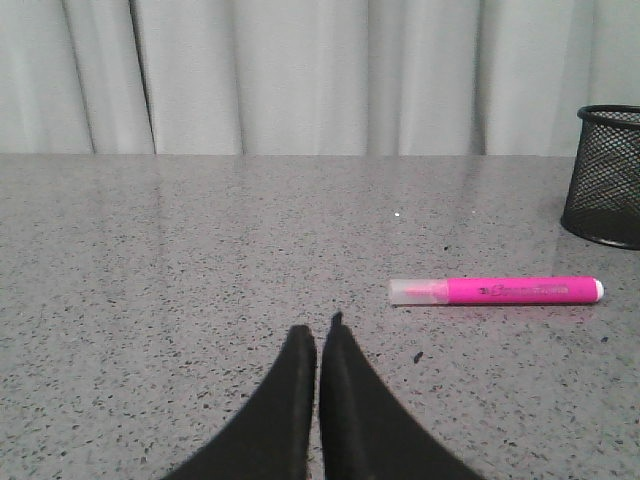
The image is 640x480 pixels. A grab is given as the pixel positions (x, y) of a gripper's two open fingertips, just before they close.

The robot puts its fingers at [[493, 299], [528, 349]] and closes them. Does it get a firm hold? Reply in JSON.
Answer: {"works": false, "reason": "finger_hits_object"}

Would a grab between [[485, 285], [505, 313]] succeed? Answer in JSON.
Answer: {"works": true}

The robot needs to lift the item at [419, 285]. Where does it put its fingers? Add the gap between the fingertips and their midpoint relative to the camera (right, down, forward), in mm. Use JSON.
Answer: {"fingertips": [[425, 277], [464, 323]], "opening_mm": 53, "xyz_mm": [76, 48, 306]}

